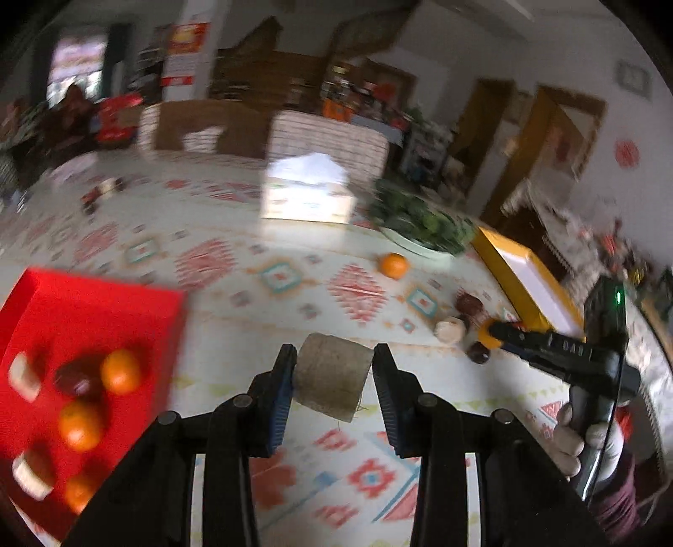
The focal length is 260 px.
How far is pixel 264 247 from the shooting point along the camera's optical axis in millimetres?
318

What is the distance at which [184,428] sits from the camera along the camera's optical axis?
2.46 inches

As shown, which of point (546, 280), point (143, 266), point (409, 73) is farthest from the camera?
point (409, 73)

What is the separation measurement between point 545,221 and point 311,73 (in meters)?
3.45

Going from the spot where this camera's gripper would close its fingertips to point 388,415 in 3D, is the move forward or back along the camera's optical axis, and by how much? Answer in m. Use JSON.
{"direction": "back", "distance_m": 0.045}

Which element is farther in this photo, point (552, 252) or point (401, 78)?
point (401, 78)

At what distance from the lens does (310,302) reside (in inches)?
10.62

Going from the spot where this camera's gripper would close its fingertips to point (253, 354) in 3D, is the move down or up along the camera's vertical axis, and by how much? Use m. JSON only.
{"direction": "down", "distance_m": 0.025}

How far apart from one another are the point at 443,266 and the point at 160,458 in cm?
43.6

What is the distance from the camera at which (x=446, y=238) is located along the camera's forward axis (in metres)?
0.39

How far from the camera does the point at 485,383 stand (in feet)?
0.80

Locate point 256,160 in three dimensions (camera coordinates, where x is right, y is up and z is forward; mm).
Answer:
(-195, 306, 571)

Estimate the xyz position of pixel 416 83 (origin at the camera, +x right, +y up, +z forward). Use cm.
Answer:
(140.4, 346.5, 333.3)

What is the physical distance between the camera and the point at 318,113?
2.10 metres

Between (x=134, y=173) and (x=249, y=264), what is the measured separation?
41.0 centimetres

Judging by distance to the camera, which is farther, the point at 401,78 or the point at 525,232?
the point at 401,78

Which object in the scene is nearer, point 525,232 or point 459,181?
point 525,232

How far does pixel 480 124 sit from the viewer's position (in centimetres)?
258.3

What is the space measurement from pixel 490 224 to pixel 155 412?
290.0cm

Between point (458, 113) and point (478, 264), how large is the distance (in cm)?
389.9

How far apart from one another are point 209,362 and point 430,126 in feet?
13.21

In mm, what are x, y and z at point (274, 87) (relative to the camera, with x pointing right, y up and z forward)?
(-830, 2681, 2721)

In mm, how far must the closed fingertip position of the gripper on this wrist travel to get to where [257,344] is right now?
108

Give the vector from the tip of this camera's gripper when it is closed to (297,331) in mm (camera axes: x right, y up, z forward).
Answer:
(-35, -10, 106)

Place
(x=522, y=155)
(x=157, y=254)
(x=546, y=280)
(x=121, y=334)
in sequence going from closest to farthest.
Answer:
(x=121, y=334) < (x=157, y=254) < (x=546, y=280) < (x=522, y=155)

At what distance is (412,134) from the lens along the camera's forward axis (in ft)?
10.70

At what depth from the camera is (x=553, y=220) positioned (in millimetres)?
1126
